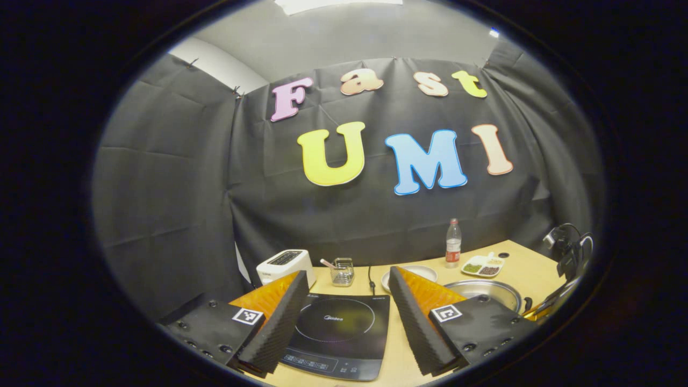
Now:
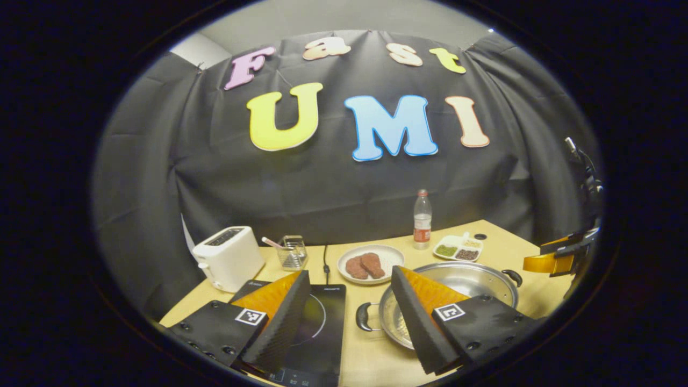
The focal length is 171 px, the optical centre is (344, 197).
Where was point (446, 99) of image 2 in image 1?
[472, 129]
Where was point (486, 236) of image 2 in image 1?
[508, 254]
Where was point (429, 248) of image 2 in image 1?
[458, 266]
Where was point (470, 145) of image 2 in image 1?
[495, 173]
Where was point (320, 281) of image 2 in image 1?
[367, 293]
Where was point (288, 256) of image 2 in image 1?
[338, 274]
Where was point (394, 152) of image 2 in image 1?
[430, 186]
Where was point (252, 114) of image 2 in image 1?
[304, 150]
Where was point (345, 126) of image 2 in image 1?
[387, 163]
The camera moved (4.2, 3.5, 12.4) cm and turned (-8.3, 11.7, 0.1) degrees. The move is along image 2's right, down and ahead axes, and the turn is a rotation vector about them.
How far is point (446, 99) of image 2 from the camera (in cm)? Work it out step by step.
Match in image 1: (472, 129)
Lens distortion: too large to triangulate
Estimated depth ≈ 59.8 cm
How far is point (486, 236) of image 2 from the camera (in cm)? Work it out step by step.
Match in image 1: (508, 254)
Lens distortion: too large to triangulate
Estimated depth ≈ 49.6 cm
